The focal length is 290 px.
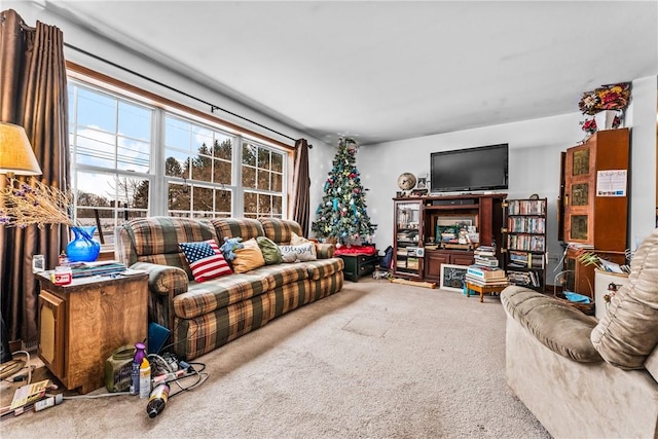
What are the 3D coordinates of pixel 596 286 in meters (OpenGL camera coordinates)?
(2.56, -0.64, -2.80)

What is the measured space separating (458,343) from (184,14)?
10.3 feet

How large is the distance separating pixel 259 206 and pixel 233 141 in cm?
98

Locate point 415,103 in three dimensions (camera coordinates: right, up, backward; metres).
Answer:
(1.08, 1.45, -3.66)

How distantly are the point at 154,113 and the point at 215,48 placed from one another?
38.4 inches

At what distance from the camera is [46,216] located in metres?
1.74

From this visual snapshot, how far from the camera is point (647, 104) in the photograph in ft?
9.59

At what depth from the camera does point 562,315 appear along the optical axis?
1229 mm

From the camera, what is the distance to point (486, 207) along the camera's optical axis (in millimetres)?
3934

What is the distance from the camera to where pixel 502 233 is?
13.3ft

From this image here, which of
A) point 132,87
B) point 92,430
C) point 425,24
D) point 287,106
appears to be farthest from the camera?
point 287,106

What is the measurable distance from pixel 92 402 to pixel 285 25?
2.63m

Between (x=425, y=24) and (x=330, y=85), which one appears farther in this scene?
(x=330, y=85)

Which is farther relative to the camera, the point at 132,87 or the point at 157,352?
the point at 132,87

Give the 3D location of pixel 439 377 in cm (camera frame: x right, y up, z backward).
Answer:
(65, -94, -174)

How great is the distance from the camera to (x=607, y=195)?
3.04 m

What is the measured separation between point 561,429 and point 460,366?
2.47ft

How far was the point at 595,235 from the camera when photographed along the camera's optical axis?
121 inches

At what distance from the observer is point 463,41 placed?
7.82 ft

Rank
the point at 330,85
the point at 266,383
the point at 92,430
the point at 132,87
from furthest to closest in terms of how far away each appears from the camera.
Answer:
the point at 330,85 → the point at 132,87 → the point at 266,383 → the point at 92,430

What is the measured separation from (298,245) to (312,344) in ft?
5.29

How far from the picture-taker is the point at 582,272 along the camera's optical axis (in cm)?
310
